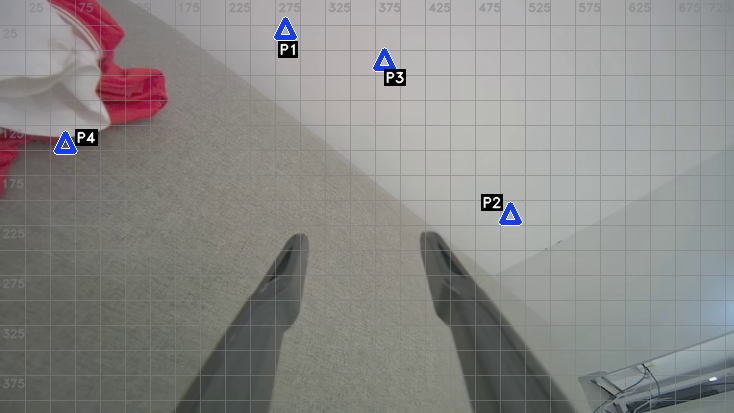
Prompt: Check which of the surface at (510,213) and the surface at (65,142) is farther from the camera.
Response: surface at (510,213)

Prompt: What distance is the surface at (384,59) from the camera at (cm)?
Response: 48.5

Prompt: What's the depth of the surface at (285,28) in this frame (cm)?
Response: 46.8

